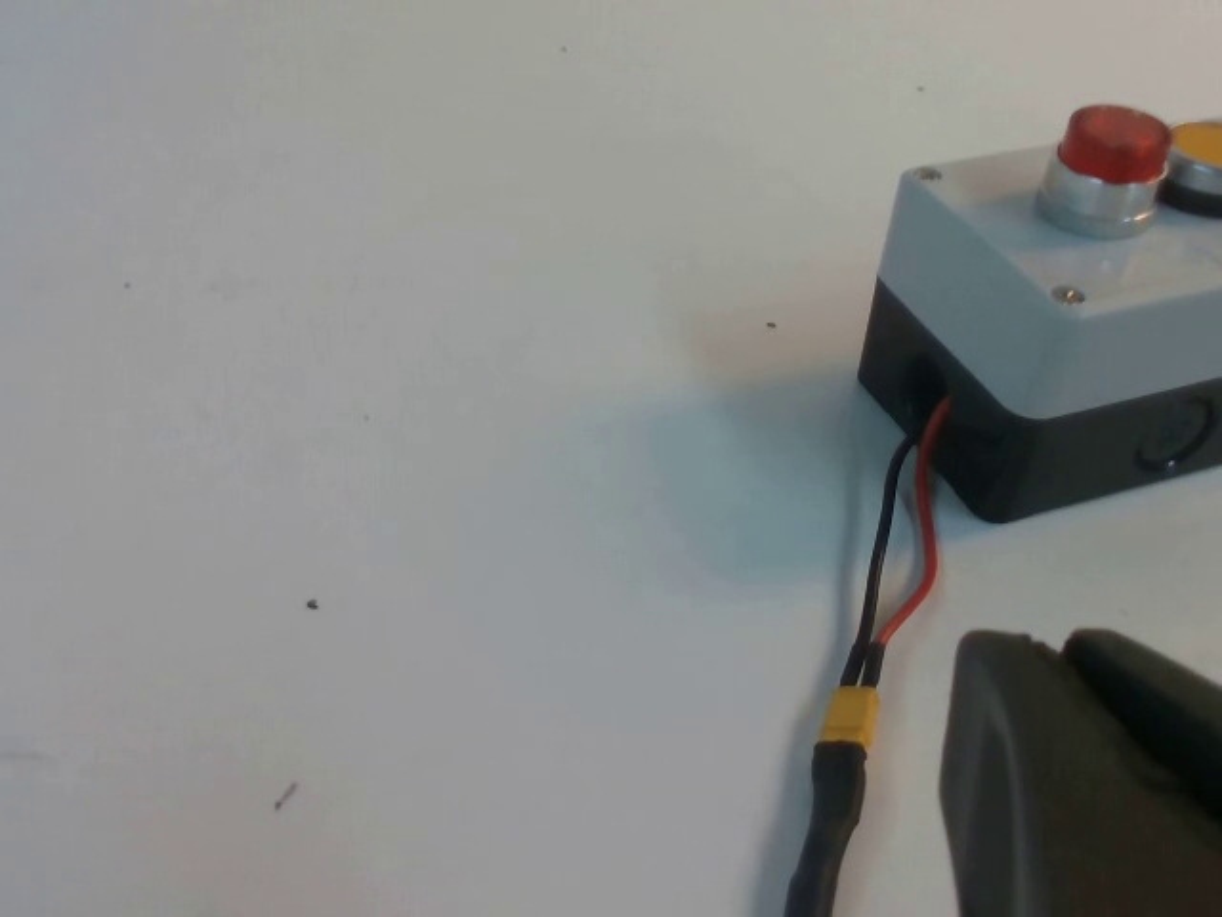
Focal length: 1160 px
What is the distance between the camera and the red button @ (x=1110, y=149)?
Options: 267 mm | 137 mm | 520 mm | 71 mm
267 mm
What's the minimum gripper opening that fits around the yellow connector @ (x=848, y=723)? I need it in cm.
1.0 cm
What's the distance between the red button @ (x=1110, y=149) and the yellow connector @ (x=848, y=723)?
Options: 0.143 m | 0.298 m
0.143 m
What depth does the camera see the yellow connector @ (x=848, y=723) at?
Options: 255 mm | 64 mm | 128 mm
255 mm
